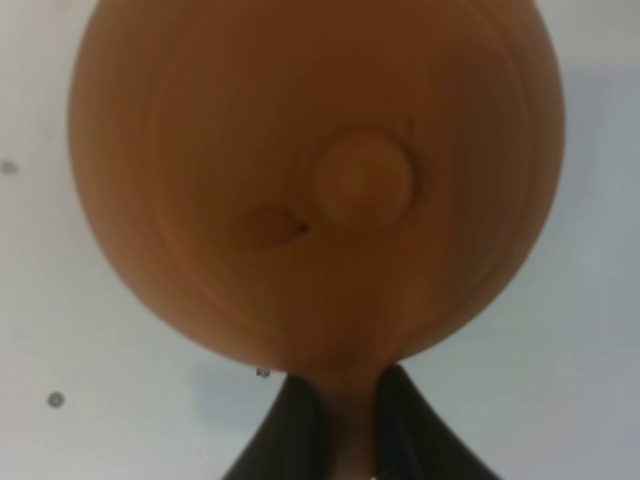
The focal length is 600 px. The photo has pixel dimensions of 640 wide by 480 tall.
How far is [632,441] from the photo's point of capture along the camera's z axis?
0.228 meters

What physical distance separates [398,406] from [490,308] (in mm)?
110

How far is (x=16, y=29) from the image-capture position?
14.6 cm

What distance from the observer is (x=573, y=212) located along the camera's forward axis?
194mm

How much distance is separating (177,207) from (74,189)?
0.089ft

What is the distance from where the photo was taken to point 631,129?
0.624 ft

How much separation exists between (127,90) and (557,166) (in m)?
0.125

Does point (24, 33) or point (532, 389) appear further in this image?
point (532, 389)

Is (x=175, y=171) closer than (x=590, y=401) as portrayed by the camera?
Yes

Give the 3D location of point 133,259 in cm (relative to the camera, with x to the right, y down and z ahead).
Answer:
(-5.0, 0.4, 16.3)

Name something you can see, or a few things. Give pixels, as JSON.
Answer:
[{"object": "teapot", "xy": [311, 180]}]

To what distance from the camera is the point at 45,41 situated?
147 mm

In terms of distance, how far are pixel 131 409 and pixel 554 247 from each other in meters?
0.141

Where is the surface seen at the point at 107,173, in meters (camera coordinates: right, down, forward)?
(-0.054, -0.018, 0.156)

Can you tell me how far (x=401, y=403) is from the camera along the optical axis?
3.87 inches

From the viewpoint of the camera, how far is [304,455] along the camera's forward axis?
0.284 feet

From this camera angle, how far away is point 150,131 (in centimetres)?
15.4
